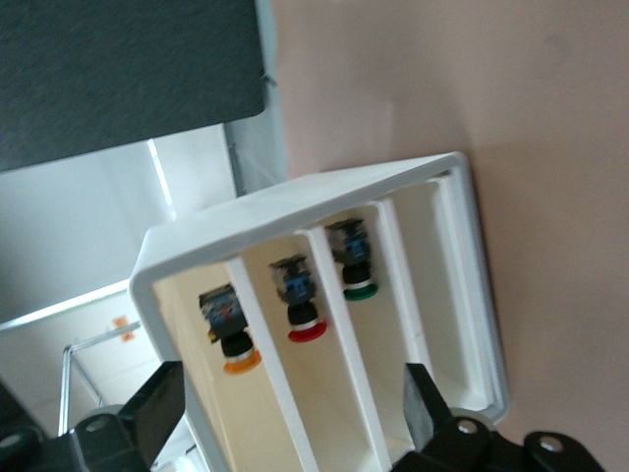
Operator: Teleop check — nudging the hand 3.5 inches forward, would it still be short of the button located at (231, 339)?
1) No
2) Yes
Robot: 2
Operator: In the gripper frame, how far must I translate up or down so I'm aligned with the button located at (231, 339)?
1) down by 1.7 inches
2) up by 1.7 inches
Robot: 1
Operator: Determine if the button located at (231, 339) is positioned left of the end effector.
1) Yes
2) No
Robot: 1
